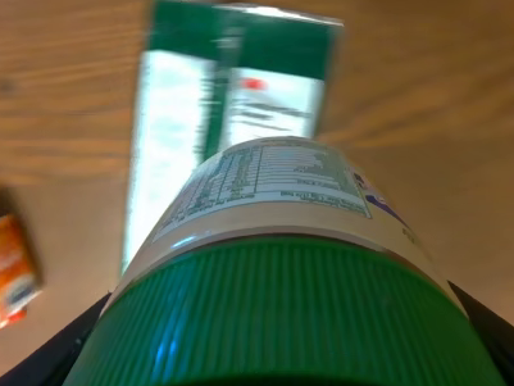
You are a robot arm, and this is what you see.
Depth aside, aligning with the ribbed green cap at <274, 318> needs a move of 1 millimetre right and 30 millimetres up.
